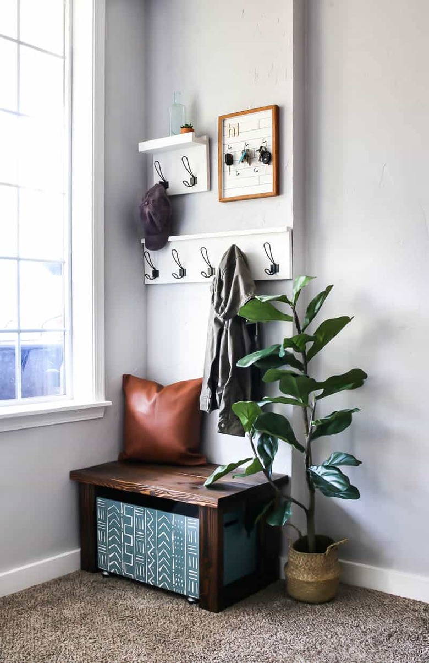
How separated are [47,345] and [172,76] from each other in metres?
1.50

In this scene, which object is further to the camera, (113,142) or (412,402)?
(113,142)

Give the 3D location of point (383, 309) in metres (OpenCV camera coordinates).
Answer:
(0.71, -0.09, 2.76)

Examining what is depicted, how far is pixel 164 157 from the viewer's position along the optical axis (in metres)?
3.34

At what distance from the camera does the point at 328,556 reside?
8.73 feet

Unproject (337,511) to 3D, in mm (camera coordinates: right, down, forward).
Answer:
(548, 803, 2904)

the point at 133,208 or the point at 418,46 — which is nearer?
the point at 418,46

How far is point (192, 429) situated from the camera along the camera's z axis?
3.08 meters

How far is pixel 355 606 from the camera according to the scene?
2.62m

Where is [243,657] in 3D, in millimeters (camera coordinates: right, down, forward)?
(101, 1115, 2229)

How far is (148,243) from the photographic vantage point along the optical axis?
329cm

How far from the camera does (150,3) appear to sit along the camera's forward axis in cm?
342

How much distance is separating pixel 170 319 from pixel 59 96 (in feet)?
3.99

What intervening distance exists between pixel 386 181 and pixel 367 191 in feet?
0.30

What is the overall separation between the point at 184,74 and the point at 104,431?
1824 millimetres

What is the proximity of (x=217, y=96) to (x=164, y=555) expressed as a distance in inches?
83.4

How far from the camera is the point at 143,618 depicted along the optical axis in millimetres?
2514

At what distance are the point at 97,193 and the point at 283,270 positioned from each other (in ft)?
3.27

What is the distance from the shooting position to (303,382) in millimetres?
2561

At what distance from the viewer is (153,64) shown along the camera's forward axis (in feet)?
11.1

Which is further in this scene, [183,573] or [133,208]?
[133,208]
